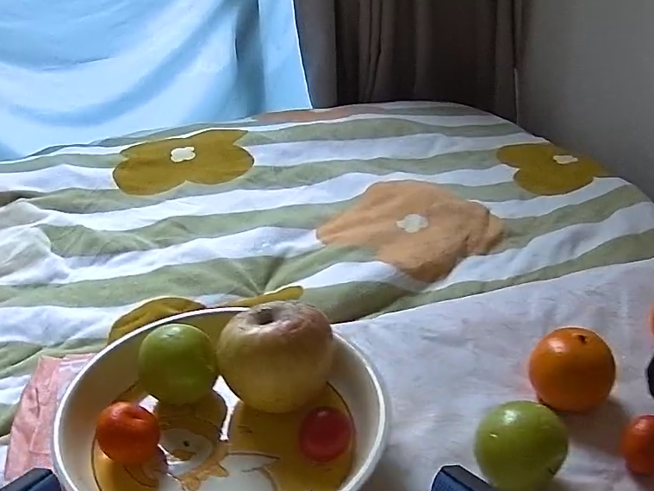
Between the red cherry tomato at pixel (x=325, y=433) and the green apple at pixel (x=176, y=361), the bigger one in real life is the green apple.
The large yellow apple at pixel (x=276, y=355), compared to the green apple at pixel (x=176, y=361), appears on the right side in the image.
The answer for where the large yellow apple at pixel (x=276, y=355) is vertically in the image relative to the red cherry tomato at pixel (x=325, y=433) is up.
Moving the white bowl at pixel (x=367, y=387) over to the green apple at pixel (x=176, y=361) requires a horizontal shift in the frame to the left.
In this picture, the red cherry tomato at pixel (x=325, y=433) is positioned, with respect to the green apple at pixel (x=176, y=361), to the right.
